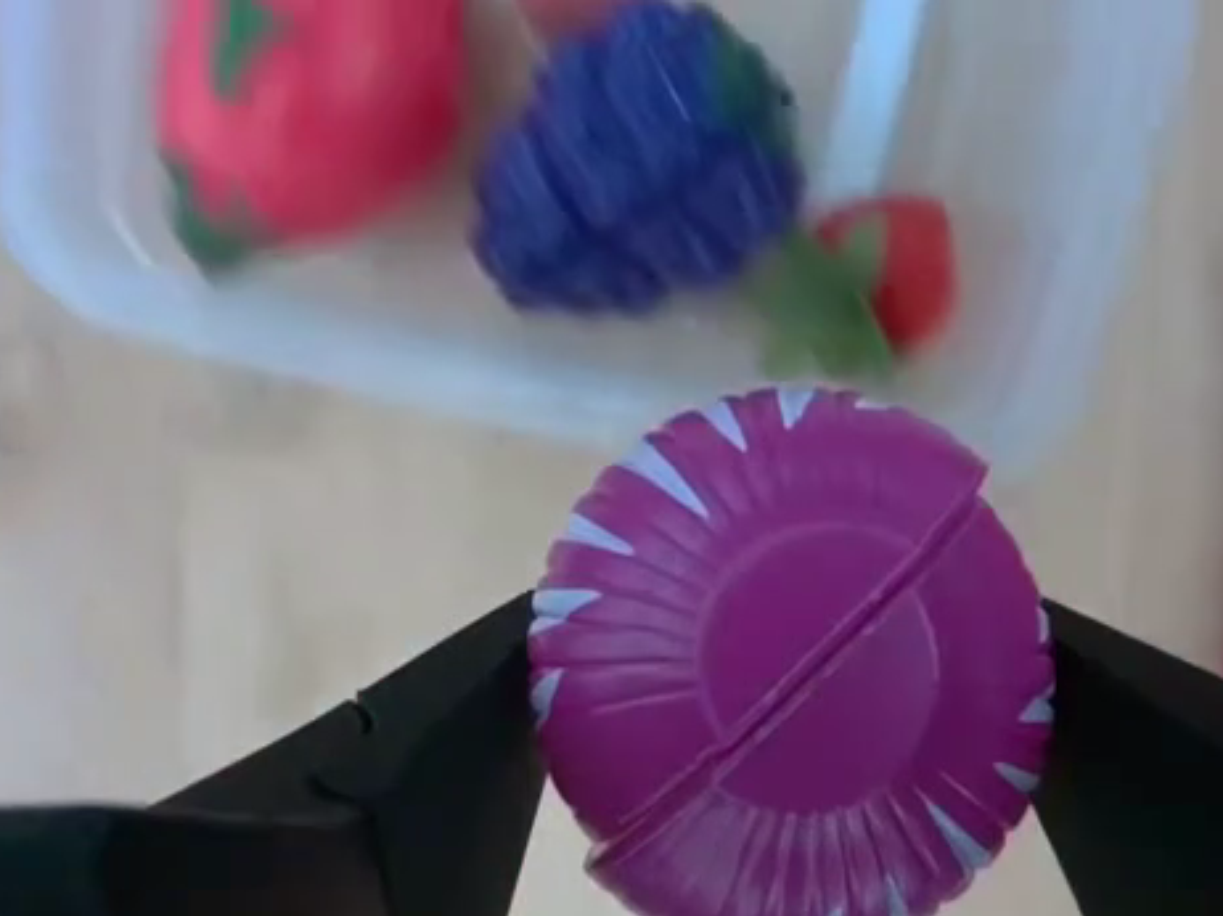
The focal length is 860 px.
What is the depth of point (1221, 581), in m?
0.185
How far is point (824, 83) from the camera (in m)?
0.174
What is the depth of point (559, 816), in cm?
20.1
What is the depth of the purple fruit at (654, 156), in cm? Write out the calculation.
Real span ≈ 5.1 cm
Edges: (488, 156), (795, 156)
Apparent span = 795 - 488 = 307 px
Distance = focal length × real span / apparent span = 860 × 5.1 / 307 = 14.3 cm
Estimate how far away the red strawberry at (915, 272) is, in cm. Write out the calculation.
Real span ≈ 2.6 cm
Edges: (867, 200), (947, 319)
Apparent span = √((947 - 867)² + (319 - 200)²) = 143 px
Distance = focal length × real span / apparent span = 860 × 2.6 / 143 = 15.6 cm
